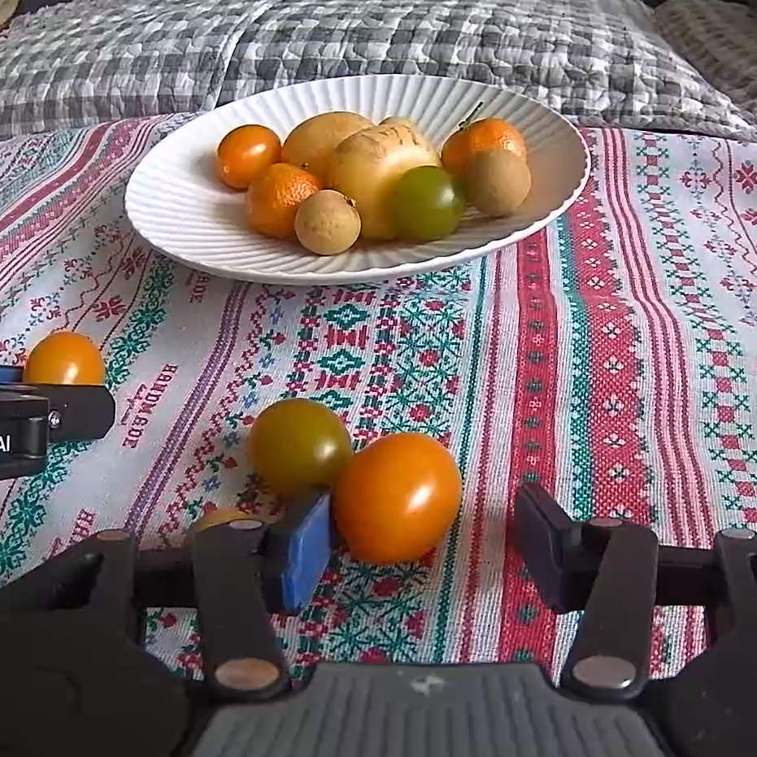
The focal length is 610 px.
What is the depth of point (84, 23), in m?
0.479
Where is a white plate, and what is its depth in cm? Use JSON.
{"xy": [178, 206], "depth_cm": 25.5}
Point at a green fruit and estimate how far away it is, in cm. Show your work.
Pixel: (427, 206)
Opposite edges: (391, 212), (460, 195)
Span in pixels = √((460 − 391)² + (212 − 195)²) = 71 px
Physical span ≈ 2.8 cm
Distance = focal length × physical span / span in pixels = 610 × 2.8 / 71 = 24.1 cm
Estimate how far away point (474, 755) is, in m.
0.045
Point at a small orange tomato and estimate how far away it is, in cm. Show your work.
Pixel: (395, 502)
Opposite edges: (368, 447), (428, 550)
Span in pixels = √((428 − 368)² + (550 − 447)²) = 119 px
Physical span ≈ 3.1 cm
Distance = focal length × physical span / span in pixels = 610 × 3.1 / 119 = 15.9 cm
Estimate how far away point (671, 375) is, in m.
0.202
